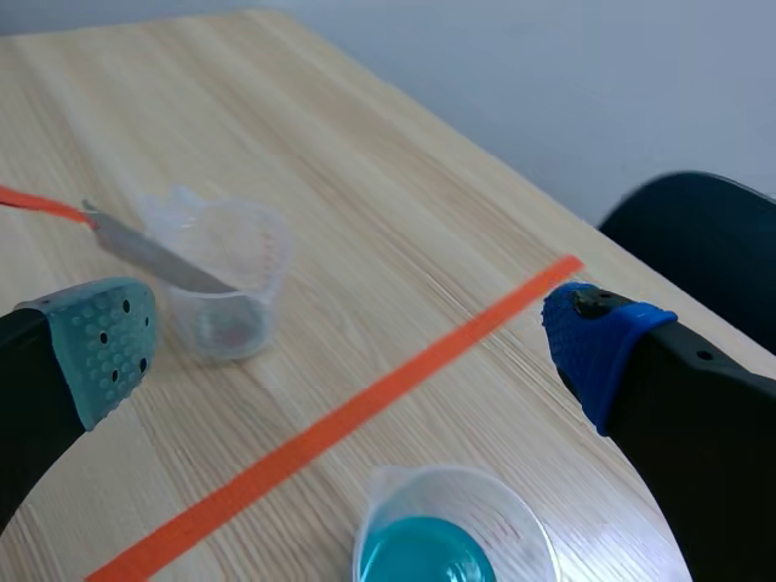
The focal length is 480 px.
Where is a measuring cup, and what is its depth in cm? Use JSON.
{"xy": [235, 239], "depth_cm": 35.0}
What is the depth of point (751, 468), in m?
0.062
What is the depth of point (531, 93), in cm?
92.4
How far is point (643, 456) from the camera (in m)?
0.082
